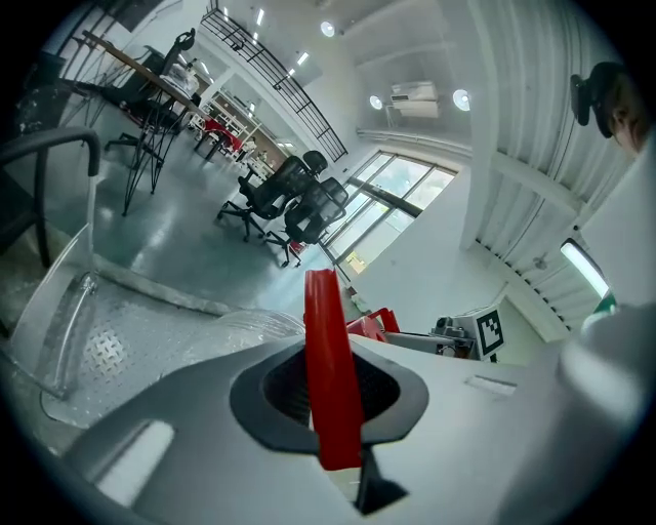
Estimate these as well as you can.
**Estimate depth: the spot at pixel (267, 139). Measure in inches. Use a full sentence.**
In this image, the depth of the spot at pixel (267, 139) is roughly 216.2 in.

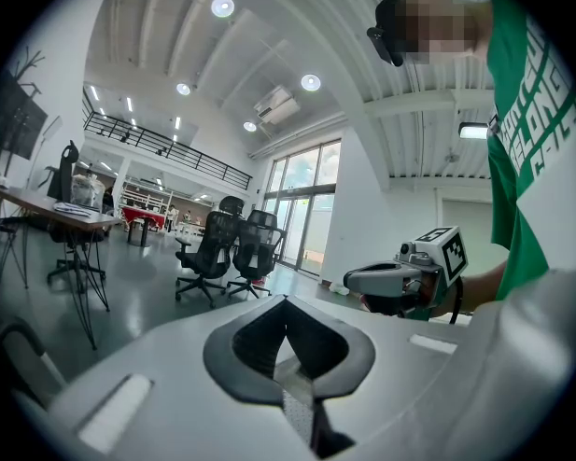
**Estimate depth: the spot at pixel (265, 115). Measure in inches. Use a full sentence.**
In this image, the depth of the spot at pixel (265, 115) is roughly 154.6 in.

